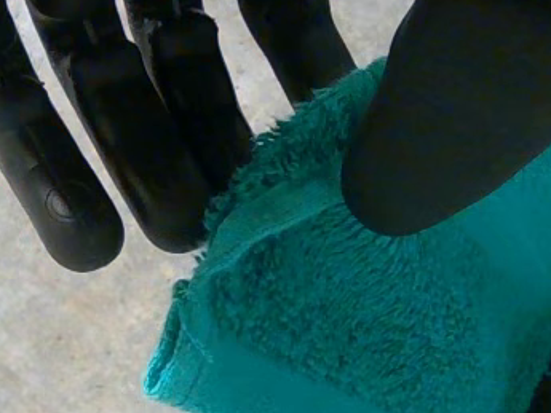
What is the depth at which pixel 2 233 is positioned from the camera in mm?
609

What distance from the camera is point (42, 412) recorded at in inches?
23.63

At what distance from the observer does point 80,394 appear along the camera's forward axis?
60.6 cm

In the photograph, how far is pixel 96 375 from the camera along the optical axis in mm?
609

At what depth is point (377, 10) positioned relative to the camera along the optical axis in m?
0.671

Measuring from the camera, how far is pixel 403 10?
26.61 inches

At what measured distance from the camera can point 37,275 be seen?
61.0 cm

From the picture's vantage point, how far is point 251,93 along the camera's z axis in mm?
649

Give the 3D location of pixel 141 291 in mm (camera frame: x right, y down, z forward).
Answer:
(-135, 85, 621)

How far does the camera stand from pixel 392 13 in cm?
67.3

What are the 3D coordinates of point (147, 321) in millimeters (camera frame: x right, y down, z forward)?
(-129, 116, 619)
